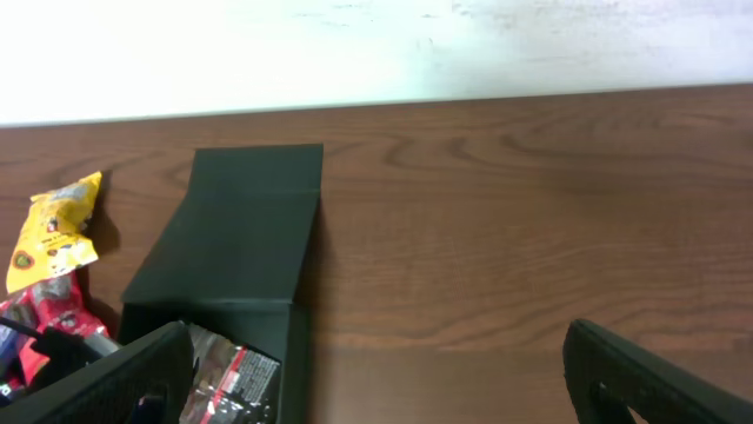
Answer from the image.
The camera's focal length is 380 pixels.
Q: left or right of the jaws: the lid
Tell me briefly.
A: Going by the photo, left.
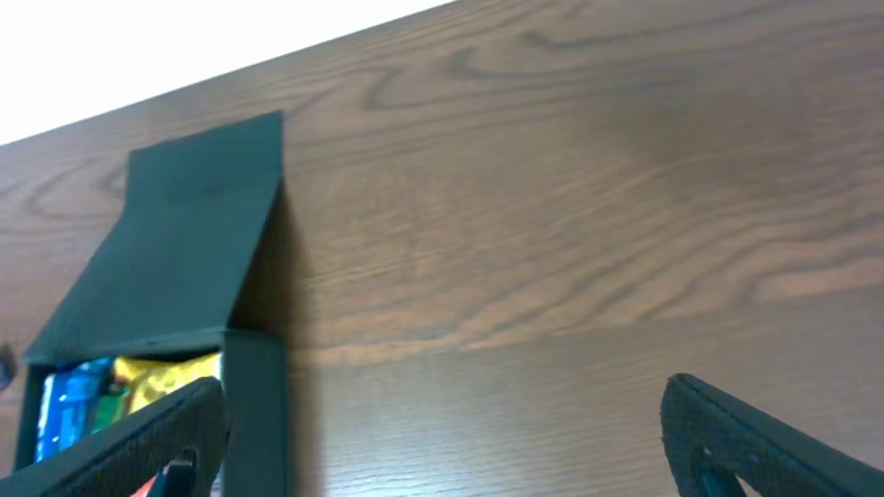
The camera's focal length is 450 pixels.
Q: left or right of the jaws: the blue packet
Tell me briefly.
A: Going by the photo, left.
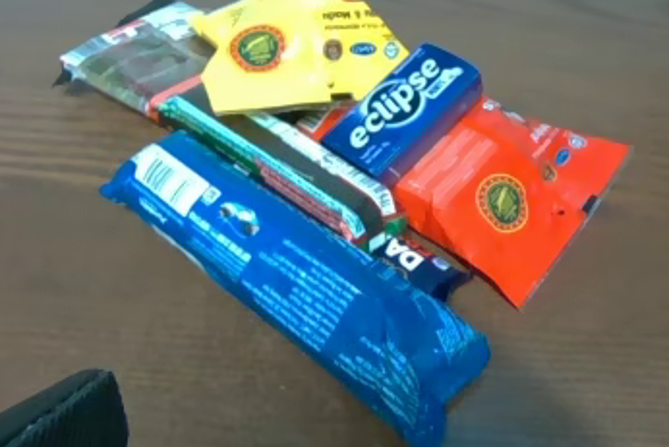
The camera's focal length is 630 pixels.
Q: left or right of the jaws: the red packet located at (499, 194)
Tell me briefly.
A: Going by the photo, right.
